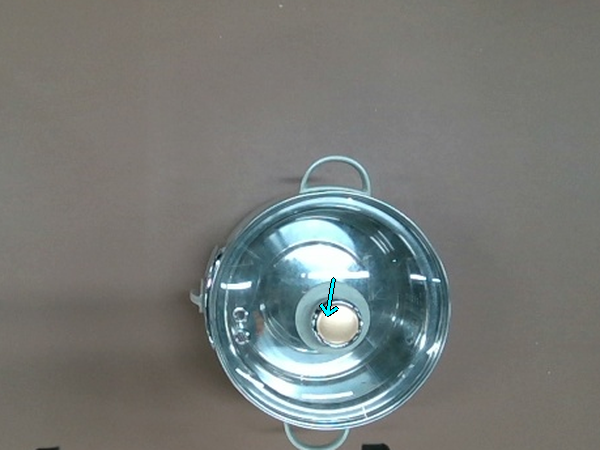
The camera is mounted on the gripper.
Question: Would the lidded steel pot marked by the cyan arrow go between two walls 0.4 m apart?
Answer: yes

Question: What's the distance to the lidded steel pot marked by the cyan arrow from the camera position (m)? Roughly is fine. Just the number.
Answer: 0.46

